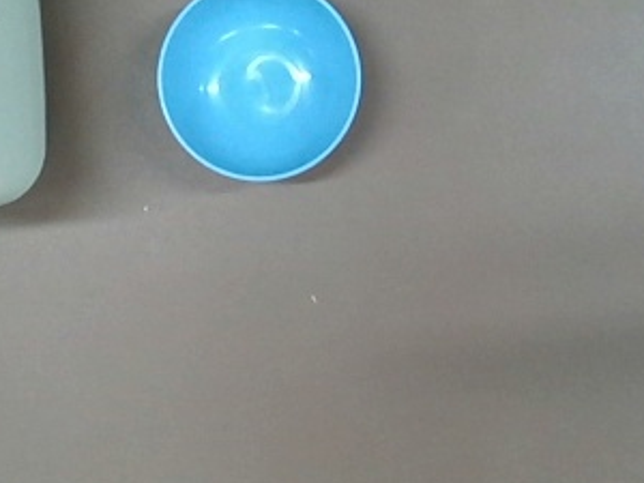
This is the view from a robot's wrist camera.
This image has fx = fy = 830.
[request] Can you tell how far the spot at column 387, row 235 is from the camera? Tell me briefly.
[reply] From the lens, the spot at column 387, row 235 is about 61.8 cm away.
[request] Tell me how far into the scene the spot at column 108, row 428 sits, measured from the camera. Tell me briefly.
[reply] In camera coordinates, the spot at column 108, row 428 has a depth of 62.2 cm.
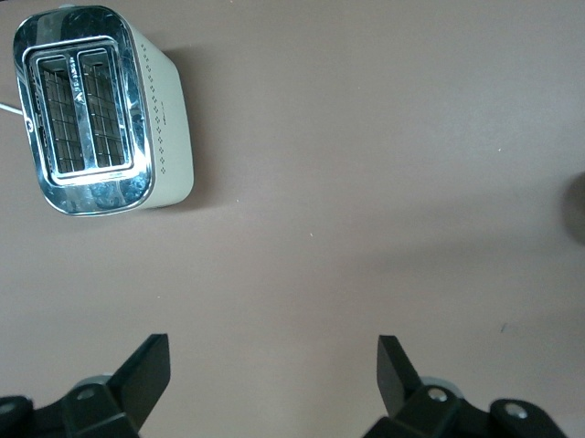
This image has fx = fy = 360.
[request] Can you tell how far the spot at column 90, row 312 is from the camera? Tell me briefly.
[reply] From the lens, the spot at column 90, row 312 is about 64.6 cm away.
[request] Tell me how far into the scene the spot at column 81, row 51 sits, measured from the camera. Tell me briefly.
[reply] In camera coordinates, the spot at column 81, row 51 has a depth of 42.5 cm.
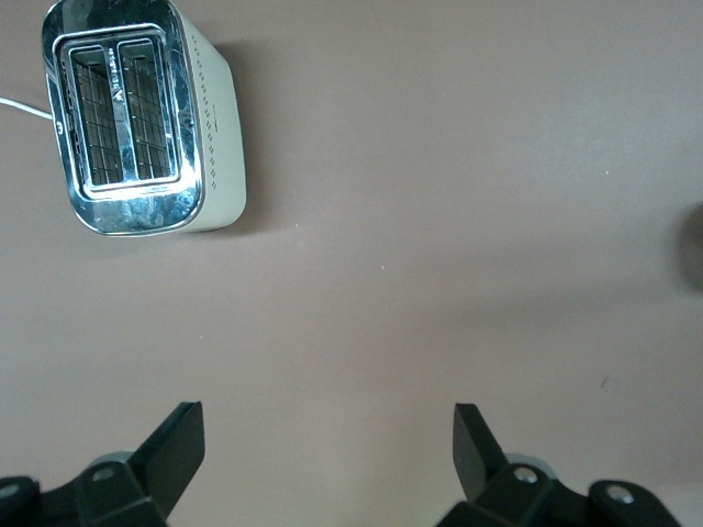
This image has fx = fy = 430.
[request] Can you tell how far the spot at column 198, row 501 is from the camera? Tell me briefly.
[reply] From the lens, the spot at column 198, row 501 is about 68.7 cm away.
[request] Tell me how far into the scene the spot at column 653, row 212 sits, measured from the camera. Tell me briefly.
[reply] In camera coordinates, the spot at column 653, row 212 has a depth of 60.1 cm.
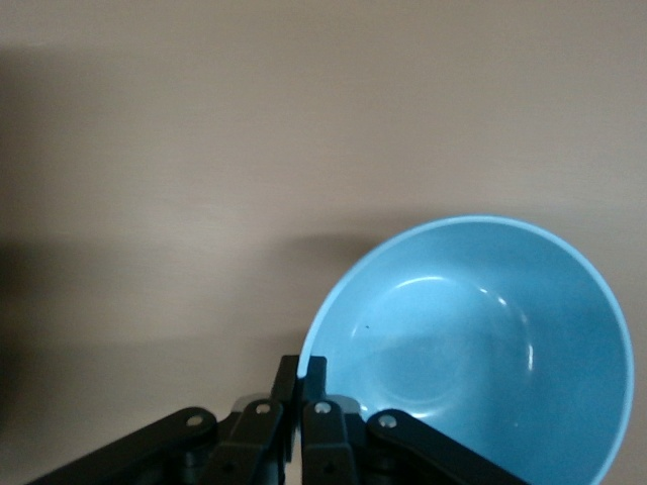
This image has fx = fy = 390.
[request] Can you tell how far the spot at column 111, row 302 is from the camera? Tell me briefly.
[reply] From the lens, the spot at column 111, row 302 is about 22.3 cm away.
[request] Tell me how far into the scene the spot at column 179, row 203 sits, measured from the camera. Tell me briefly.
[reply] In camera coordinates, the spot at column 179, row 203 has a depth of 22.3 cm.
